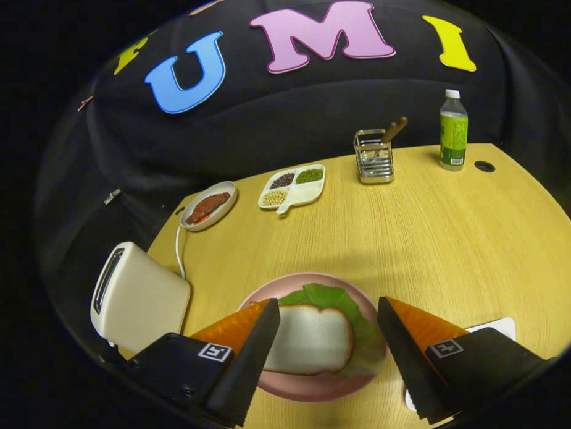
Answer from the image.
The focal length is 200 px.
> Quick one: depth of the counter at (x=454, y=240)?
Approx. 21.3 cm.
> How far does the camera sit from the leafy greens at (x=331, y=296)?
Approx. 22.0 cm.
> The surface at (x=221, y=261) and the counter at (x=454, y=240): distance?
Approx. 42.0 cm.
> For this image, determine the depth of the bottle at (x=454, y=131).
Approx. 26.0 cm.
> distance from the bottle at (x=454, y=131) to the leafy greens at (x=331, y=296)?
Approx. 40.5 cm.
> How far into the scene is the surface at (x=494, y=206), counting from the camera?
Approx. 21.0 cm.
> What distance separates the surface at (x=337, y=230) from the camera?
Approx. 33.3 cm.
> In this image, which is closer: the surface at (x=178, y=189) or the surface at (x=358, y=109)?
The surface at (x=358, y=109).
